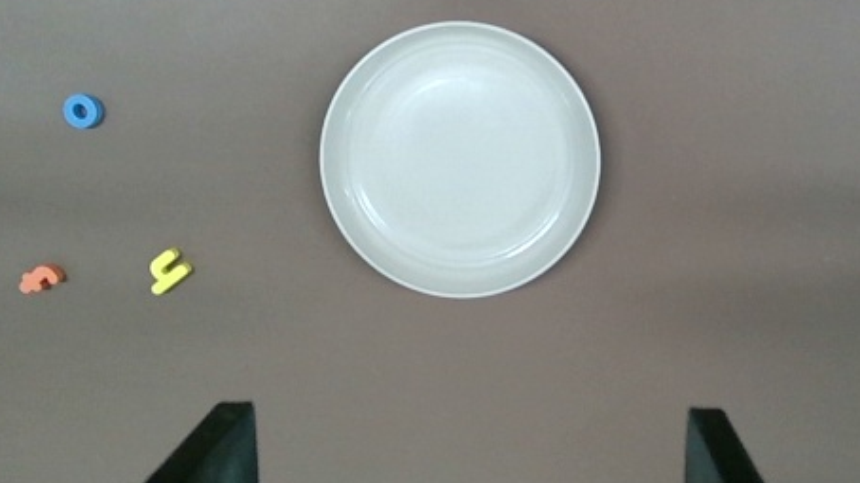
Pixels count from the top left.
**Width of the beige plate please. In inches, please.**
7.9 inches

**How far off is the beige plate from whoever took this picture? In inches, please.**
21.2 inches

